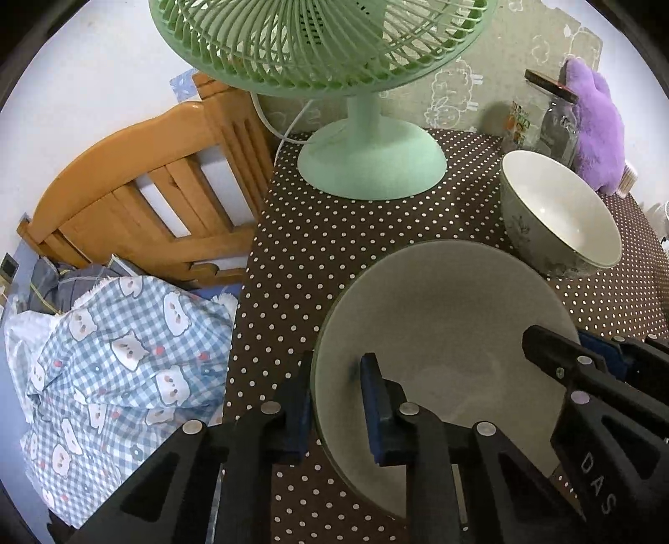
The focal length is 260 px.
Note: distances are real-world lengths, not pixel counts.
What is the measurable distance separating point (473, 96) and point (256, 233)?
1.171ft

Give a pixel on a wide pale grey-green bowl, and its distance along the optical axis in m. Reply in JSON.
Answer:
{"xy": [438, 326], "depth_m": 0.134}

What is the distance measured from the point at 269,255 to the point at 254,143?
0.682ft

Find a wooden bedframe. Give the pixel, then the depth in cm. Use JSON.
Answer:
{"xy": [137, 183], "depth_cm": 34.9}

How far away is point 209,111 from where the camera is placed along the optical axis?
0.25 meters

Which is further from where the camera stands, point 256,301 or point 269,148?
point 269,148

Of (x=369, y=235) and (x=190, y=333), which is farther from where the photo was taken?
(x=190, y=333)

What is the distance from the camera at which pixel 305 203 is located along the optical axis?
239 mm

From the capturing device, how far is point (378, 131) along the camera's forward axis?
23.6 cm

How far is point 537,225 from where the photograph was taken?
0.397 ft

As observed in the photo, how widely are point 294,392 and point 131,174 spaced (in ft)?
1.57

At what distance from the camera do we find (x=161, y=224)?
45.5cm

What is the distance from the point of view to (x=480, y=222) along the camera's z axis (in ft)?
0.68

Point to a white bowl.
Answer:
(560, 217)

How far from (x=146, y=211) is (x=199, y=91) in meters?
0.30

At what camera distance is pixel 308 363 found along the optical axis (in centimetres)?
10.4

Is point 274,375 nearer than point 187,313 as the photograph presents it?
Yes

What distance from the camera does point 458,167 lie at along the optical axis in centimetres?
25.2

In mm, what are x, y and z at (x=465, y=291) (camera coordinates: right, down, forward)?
(68, 0, 124)

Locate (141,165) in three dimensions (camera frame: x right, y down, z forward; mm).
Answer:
(-329, -211, 300)
